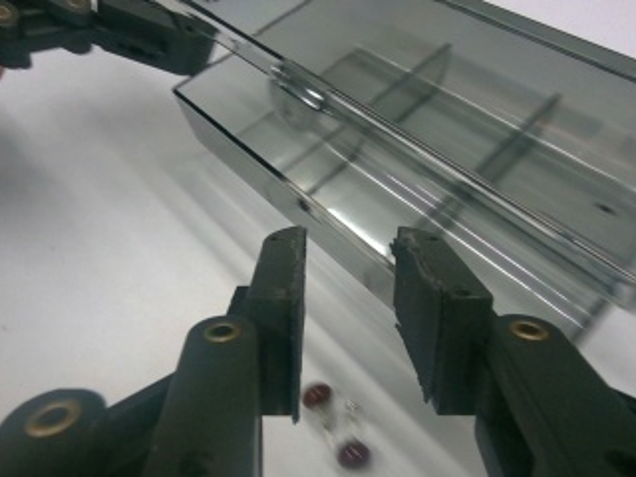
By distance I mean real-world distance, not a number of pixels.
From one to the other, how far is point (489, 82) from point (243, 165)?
5.13 inches

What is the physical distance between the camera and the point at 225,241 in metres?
0.200

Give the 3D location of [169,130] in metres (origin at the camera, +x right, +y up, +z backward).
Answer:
(-0.085, 0.062, -0.246)

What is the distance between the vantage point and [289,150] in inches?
8.86

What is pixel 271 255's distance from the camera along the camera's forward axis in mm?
91

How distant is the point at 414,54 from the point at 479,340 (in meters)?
0.209

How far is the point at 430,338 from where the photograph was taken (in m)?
0.078

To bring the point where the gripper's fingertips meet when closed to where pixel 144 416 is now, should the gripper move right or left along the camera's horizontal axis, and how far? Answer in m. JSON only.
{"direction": "left", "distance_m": 0.032}

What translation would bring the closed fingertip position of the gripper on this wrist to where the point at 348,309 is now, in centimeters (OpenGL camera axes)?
(0.5, -2.2, -6.3)

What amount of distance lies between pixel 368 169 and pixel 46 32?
0.139 m

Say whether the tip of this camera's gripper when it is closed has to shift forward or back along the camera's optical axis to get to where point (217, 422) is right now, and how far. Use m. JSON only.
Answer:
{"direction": "back", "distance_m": 0.060}

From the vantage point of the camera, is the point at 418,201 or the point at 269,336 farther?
the point at 418,201

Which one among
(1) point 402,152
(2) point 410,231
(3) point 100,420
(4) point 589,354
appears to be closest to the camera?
(3) point 100,420

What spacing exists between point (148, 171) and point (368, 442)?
6.80 inches

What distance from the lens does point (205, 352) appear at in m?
0.065

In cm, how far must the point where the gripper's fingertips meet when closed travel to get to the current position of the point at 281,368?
4.3

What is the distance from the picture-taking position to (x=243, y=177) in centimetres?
20.8

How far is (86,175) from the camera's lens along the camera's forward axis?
0.235 m

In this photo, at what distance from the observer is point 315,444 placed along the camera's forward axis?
150mm

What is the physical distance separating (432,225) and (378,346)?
0.060 metres

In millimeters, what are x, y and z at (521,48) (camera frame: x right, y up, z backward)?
(89, 83, -189)

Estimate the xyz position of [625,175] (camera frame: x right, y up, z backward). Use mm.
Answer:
(136, 28, -191)

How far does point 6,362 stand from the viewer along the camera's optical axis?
0.595 feet

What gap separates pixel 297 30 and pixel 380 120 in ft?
0.213

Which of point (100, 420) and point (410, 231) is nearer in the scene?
point (100, 420)

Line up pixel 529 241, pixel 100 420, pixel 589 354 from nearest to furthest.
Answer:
pixel 100 420 → pixel 589 354 → pixel 529 241
